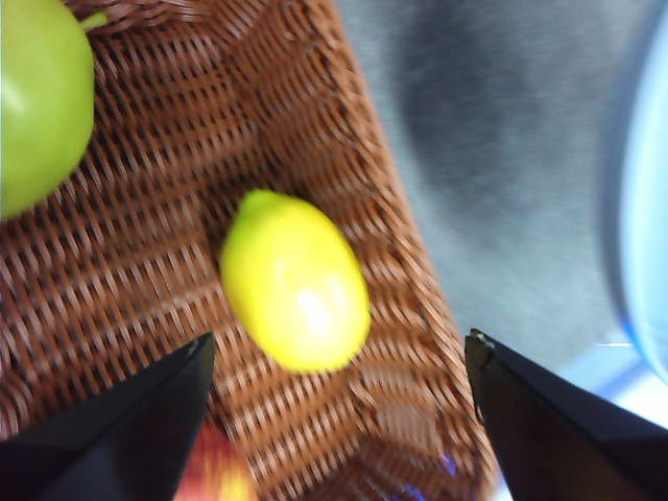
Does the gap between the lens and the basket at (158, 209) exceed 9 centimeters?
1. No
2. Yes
2
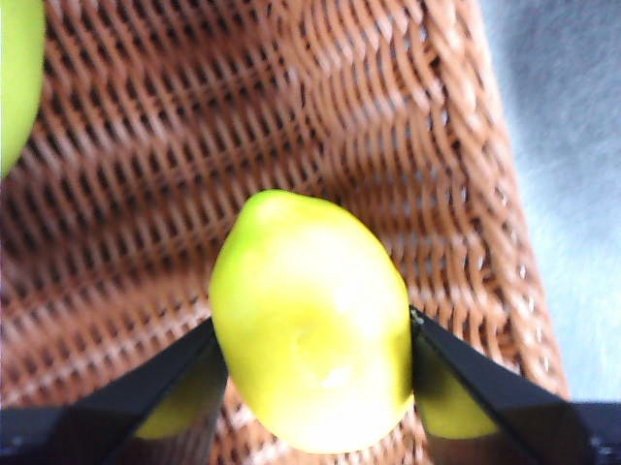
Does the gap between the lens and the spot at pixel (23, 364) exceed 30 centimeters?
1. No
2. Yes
1
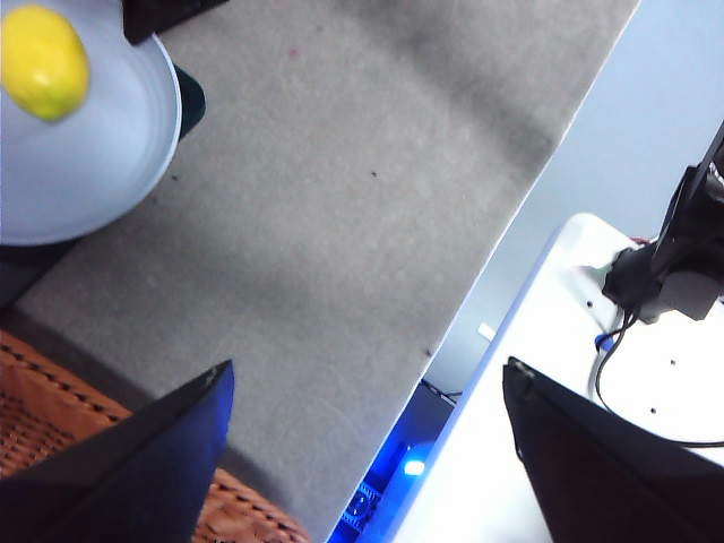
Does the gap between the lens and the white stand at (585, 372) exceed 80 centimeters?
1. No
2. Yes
1
